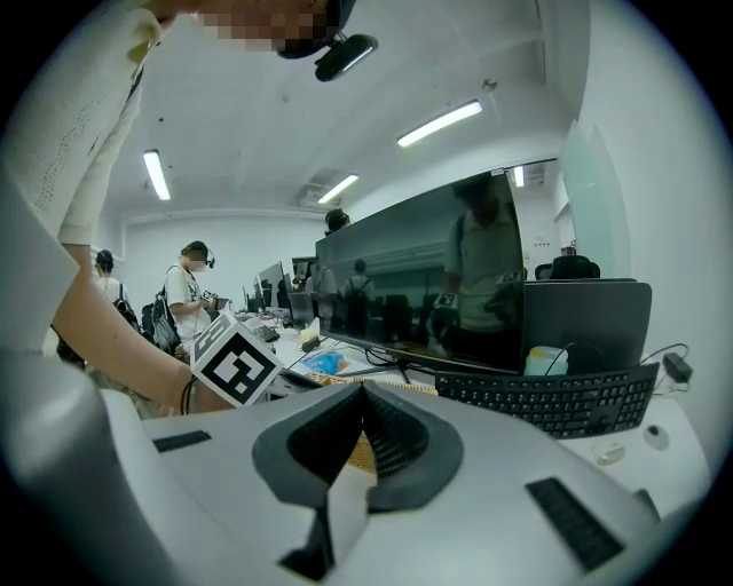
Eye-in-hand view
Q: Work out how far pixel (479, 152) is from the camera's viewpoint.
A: 183.7 cm
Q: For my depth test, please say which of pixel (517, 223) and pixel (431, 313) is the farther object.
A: pixel (431, 313)
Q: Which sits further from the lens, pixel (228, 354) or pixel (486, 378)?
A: pixel (486, 378)
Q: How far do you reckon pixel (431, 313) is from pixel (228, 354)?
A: 33.0 cm
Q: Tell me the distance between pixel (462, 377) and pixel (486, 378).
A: 3.9 cm
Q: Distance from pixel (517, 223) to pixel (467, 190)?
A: 10.6 cm
